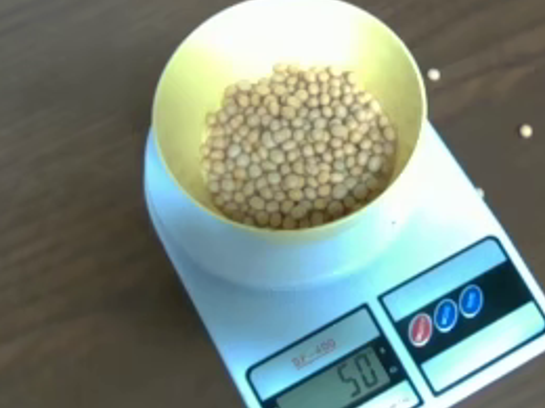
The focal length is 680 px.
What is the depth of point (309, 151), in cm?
32.3
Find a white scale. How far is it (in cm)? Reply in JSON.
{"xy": [359, 352], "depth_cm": 32.7}
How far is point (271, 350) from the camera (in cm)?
32.6
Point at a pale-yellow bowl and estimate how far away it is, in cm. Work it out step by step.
Location: (307, 30)
Edge pixels: (164, 72), (411, 154)
Size in the image = √((411 - 164)² + (154 - 72)²) = 260 px
True size ≈ 11.7 cm
Depth = focal length · true size / size in the image = 680 · 11.7 / 260 = 30.6 cm
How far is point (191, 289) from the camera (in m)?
0.338
